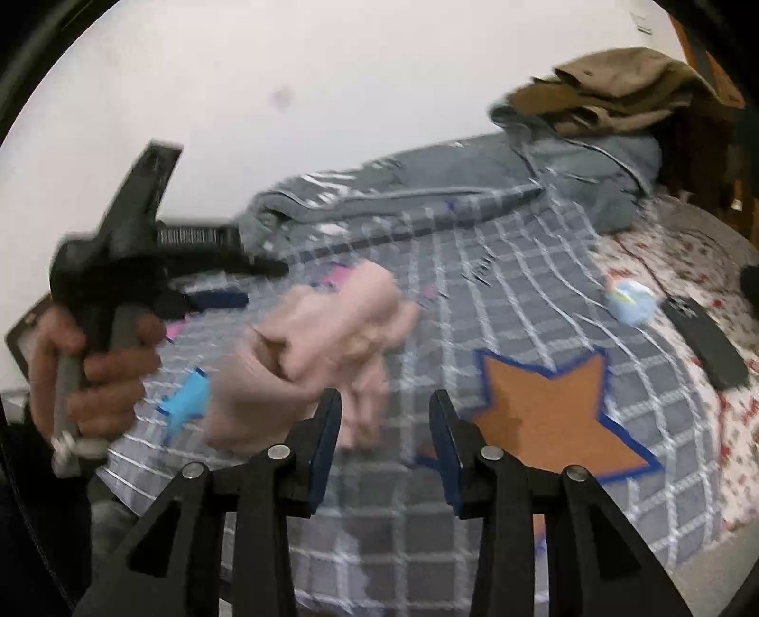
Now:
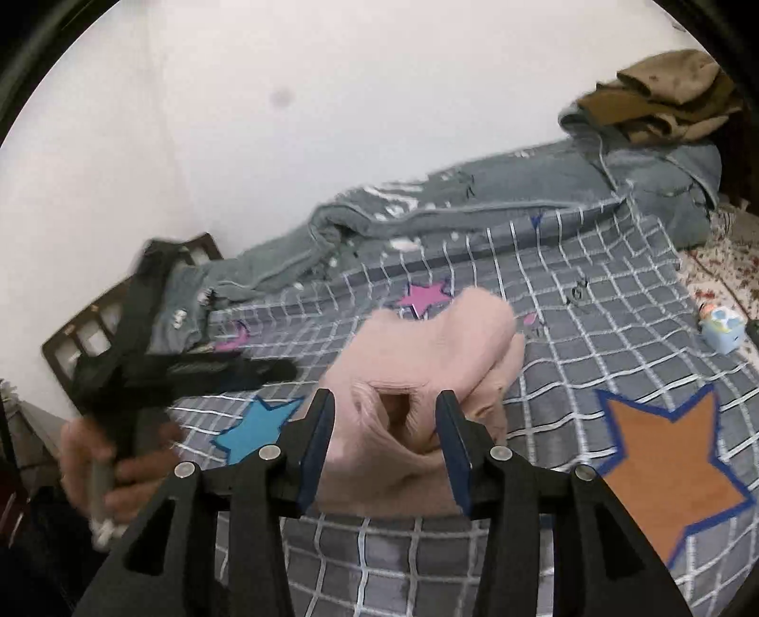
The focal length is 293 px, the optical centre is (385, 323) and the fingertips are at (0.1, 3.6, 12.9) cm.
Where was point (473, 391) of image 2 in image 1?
[346, 341]
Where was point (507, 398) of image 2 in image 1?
[390, 353]
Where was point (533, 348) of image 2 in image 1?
[425, 314]
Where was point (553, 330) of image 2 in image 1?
[452, 301]
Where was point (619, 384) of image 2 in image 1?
[502, 346]
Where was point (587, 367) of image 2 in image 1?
[473, 331]
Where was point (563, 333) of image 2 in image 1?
[459, 303]
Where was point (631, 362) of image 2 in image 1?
[518, 327]
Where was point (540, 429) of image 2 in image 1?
[414, 379]
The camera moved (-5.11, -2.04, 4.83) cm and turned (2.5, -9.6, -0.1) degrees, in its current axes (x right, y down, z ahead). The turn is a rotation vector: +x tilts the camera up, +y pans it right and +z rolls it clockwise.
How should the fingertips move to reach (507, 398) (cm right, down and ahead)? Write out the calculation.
In image 1: (390, 353)
Lens distortion: too large to triangulate
Depth by eye ≈ 23.8 cm
Right of the camera ≈ 10.8 cm
Down from the camera ≈ 6.6 cm
From the fingertips = (right, down, depth) - fingertips = (10.8, 6.6, 23.8) - (0.1, 3.6, 12.9) = (10.7, 3.0, 10.9) cm
Between the fingers? no
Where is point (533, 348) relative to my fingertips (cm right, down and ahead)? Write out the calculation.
In image 1: (425, 314)
Lens distortion: too large to triangulate
Depth by eye ≈ 28.2 cm
Right of the camera ≈ 15.7 cm
Down from the camera ≈ 2.7 cm
From the fingertips = (right, down, depth) - fingertips = (15.7, 2.7, 28.2) - (0.1, 3.6, 12.9) = (15.6, -0.9, 15.3) cm
Between the fingers? no
